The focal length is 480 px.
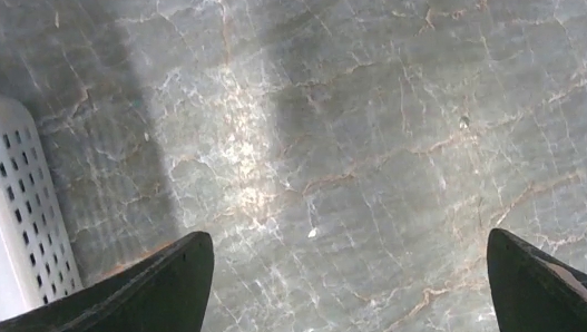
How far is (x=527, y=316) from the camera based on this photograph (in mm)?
106

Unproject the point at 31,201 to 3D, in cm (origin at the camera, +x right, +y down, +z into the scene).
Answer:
(-12.2, 1.7, 24.3)

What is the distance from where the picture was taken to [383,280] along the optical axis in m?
0.287

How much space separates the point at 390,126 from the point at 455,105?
38 millimetres

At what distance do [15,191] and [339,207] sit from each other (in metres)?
0.157

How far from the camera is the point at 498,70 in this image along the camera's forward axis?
0.833 feet

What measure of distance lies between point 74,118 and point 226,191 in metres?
0.089

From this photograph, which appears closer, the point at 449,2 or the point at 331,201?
the point at 449,2

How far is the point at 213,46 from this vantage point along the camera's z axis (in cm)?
26.2

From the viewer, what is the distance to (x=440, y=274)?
28.3 centimetres

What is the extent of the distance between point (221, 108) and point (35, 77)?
9.8 cm

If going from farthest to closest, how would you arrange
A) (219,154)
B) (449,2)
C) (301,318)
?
(301,318)
(219,154)
(449,2)

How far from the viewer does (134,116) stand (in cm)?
27.4

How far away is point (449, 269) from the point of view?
0.282 m

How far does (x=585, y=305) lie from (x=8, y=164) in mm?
227

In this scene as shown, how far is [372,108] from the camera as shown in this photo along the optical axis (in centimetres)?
26.3

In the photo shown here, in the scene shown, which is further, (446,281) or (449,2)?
(446,281)

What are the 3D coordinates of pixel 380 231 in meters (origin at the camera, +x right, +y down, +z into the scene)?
(0.052, 0.039, 0.280)

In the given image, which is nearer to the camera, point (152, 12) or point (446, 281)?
point (152, 12)

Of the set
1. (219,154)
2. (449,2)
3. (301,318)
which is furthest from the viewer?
(301,318)

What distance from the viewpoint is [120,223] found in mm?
289

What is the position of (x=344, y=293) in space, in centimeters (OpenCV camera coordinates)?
(3.2, 7.8, 29.0)

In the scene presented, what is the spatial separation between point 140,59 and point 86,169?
0.228ft
